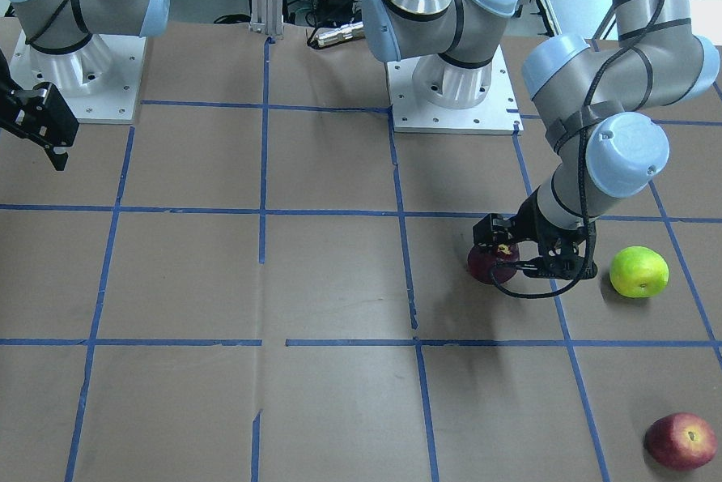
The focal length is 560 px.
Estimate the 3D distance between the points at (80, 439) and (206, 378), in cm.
18.6
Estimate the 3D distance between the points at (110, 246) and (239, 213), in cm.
22.0
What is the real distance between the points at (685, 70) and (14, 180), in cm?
100.3
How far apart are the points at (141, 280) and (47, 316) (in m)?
0.15
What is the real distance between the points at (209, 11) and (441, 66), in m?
1.51
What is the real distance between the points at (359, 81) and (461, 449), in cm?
72.2
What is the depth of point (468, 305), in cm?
89.8
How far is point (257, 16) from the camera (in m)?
1.16
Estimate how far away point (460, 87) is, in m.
1.06
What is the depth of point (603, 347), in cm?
87.2
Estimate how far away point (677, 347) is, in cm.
88.2
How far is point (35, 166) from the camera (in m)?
0.99
